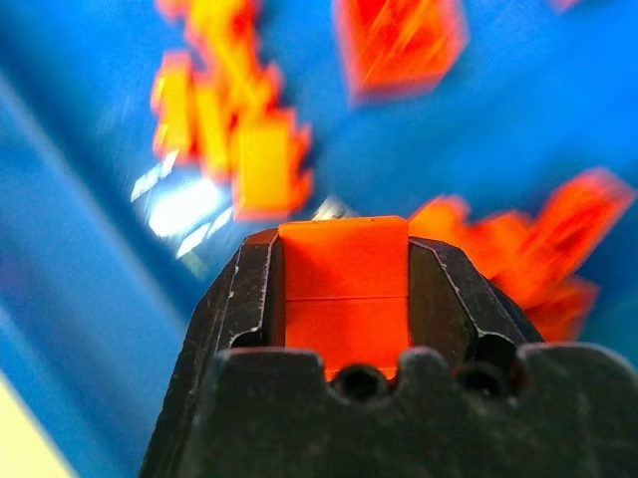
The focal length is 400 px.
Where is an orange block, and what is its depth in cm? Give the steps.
Pixel: (353, 258)
Endpoints: (343, 219), (345, 297)
Apparent size = √((345 - 343)² + (297 - 219)²) = 78 px
Physical size ≈ 2.1 cm
Depth = focal length · physical size / apparent size = 400 · 2.1 / 78 = 10.8 cm
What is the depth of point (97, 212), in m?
0.141
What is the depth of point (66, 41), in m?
0.151
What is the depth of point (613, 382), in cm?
5.4
